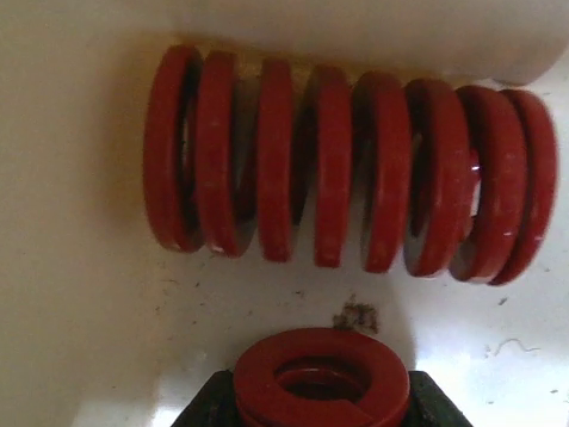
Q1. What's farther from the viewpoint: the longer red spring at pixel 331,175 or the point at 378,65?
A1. The point at 378,65 is further away.

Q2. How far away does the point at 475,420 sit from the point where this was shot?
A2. It's 9.8 centimetres away.

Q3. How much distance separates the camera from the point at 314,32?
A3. 7.9 centimetres.

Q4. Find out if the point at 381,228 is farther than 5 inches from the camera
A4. nope

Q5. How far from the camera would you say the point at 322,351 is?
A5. About 8.6 centimetres from the camera.

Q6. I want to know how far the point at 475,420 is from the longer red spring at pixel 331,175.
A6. Looks like 7.4 centimetres.

